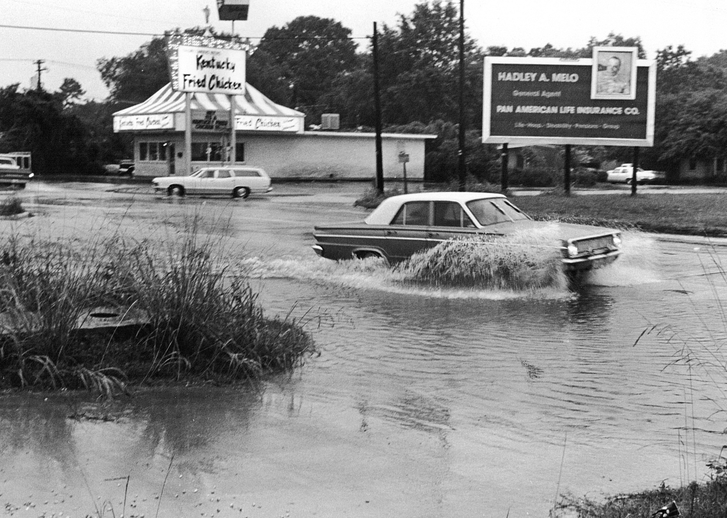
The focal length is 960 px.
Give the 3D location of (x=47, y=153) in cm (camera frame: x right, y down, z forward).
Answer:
(-2243, -750, 6787)

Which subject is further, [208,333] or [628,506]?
[208,333]

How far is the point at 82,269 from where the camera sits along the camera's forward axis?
8260mm

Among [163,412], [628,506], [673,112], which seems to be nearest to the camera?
[628,506]

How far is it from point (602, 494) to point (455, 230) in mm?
8434

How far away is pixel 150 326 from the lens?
26.2 ft

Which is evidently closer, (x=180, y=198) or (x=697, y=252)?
(x=697, y=252)

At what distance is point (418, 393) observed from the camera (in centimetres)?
767

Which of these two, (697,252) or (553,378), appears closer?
(553,378)

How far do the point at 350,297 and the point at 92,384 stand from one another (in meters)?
6.04

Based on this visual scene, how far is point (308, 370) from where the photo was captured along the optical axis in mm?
8453

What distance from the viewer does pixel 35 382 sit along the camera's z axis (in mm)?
7243

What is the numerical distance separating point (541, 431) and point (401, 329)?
13.7ft

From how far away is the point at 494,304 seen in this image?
12311 mm

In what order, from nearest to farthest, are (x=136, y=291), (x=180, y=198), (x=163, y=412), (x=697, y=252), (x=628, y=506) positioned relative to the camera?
(x=628, y=506) < (x=163, y=412) < (x=136, y=291) < (x=697, y=252) < (x=180, y=198)

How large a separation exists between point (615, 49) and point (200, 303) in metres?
28.8

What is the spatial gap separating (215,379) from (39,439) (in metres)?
1.92

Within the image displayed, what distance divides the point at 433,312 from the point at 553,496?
6570 mm

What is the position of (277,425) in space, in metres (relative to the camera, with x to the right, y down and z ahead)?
(-0.60, 1.16, 6.65)

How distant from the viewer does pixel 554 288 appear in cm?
1299

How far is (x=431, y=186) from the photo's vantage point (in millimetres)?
48595

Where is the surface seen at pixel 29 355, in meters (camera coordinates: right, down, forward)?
(-2.60, 0.75, 7.42)

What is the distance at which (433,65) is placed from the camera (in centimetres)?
7907
